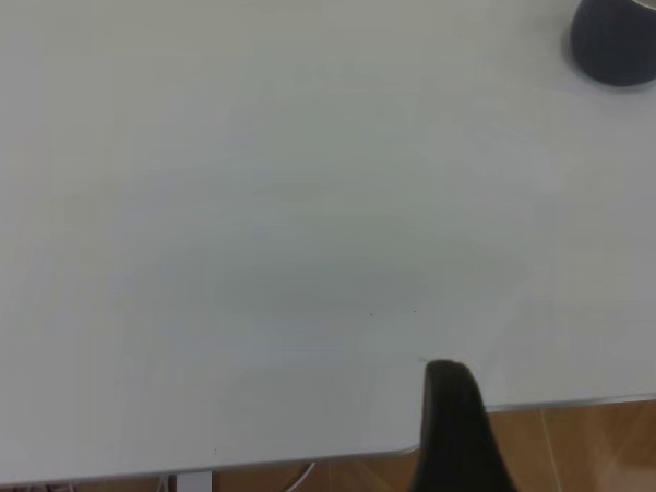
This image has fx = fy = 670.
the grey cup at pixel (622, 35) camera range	46 centimetres
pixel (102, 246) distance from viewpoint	46 centimetres
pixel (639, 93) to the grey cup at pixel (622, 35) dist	8 centimetres
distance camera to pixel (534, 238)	46 centimetres
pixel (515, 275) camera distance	45 centimetres
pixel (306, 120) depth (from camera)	51 centimetres
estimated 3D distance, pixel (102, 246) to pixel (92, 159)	7 centimetres
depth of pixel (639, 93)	52 centimetres
